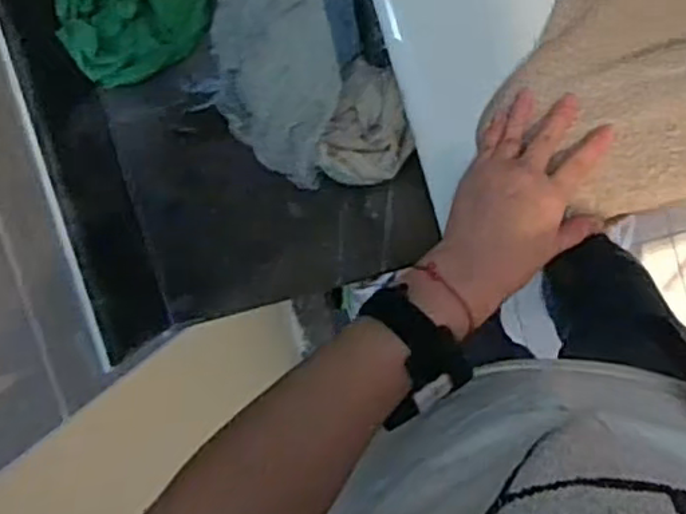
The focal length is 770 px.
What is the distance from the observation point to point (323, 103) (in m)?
0.642

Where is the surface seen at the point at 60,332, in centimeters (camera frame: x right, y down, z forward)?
(-22.5, 5.6, 66.7)

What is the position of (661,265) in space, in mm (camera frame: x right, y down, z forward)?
(588, 14, 1387)

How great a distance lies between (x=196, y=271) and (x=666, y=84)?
0.486 metres

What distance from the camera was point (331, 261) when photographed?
775mm

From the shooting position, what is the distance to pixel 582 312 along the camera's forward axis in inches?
45.28

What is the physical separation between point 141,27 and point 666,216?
1.006 m

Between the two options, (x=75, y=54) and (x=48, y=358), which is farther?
(x=75, y=54)

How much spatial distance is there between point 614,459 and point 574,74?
0.335 metres

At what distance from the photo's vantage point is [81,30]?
0.728 meters

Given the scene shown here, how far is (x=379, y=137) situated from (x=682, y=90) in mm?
254

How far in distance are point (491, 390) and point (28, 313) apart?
360 mm

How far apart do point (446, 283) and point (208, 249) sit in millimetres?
384

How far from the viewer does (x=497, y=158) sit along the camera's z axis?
0.549 metres

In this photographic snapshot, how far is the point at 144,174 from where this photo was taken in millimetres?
791

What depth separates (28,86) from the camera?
69.6 cm

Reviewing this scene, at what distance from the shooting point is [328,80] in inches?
25.19

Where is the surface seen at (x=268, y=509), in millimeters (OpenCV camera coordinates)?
(-37, 130, 438)

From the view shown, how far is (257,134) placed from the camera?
0.663m
